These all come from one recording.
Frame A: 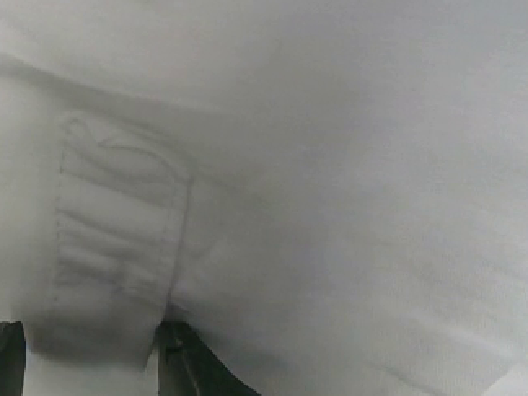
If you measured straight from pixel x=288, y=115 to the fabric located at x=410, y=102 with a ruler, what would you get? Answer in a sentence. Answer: I'd say 2.0 cm.
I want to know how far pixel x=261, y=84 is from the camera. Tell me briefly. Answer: Depth: 12.4 cm.
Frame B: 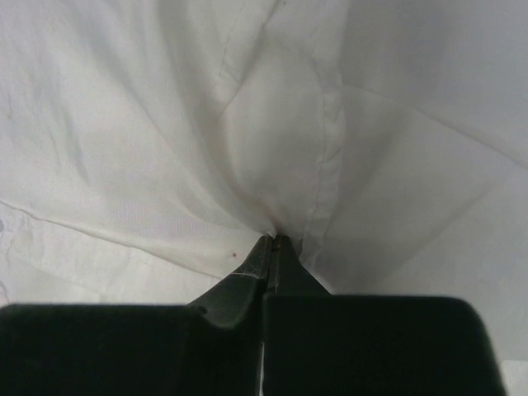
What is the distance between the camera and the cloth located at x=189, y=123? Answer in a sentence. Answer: It's about 14.0 cm away.
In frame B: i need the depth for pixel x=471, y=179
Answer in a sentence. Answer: Pixel x=471, y=179 sits about 10.6 cm away.
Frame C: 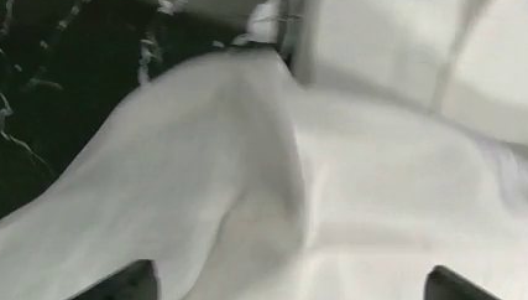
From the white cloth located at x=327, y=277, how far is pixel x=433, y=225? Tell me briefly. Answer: Somewhere around 6.9 cm.
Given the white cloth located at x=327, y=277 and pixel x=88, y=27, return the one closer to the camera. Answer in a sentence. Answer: Pixel x=88, y=27 is closer.
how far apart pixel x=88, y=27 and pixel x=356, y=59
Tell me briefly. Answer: Around 13.2 cm, point to point.
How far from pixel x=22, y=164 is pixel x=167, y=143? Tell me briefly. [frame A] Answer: Roughly 3.1 cm in a straight line.
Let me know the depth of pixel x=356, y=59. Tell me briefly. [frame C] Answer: 27.9 cm, roughly.
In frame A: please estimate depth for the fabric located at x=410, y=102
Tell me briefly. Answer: Maybe 12.3 cm.
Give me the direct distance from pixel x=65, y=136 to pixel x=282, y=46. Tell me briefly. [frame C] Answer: About 10.5 cm apart.
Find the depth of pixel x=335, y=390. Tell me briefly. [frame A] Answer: About 14.6 cm from the camera.
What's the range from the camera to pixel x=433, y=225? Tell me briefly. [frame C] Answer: Depth: 29.9 cm.
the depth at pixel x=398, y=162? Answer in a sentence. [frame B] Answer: The camera is 11.3 cm from pixel x=398, y=162.
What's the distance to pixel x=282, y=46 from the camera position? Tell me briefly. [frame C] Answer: 25.8 cm or so.
